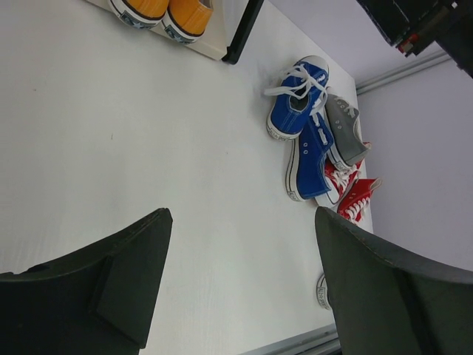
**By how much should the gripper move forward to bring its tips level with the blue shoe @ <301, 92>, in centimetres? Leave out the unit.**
37.9

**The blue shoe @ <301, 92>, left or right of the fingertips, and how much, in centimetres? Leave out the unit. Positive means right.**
10.7

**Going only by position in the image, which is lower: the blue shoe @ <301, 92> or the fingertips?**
the fingertips

